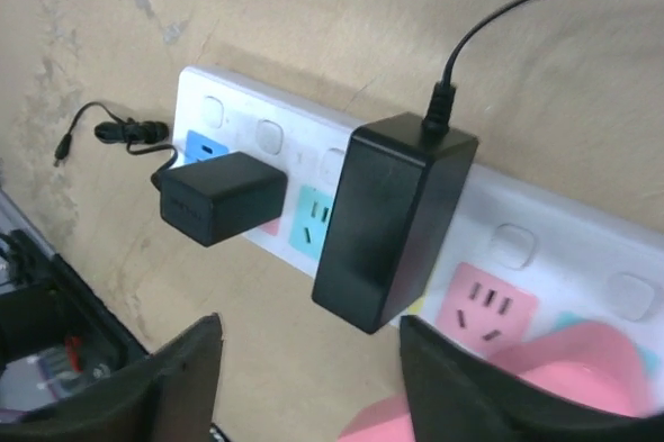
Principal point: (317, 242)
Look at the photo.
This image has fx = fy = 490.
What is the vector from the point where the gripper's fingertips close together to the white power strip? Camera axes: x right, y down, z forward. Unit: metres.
(0.094, -0.017, 0.021)

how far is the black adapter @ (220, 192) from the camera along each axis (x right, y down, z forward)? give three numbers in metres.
(-0.041, -0.021, 0.205)

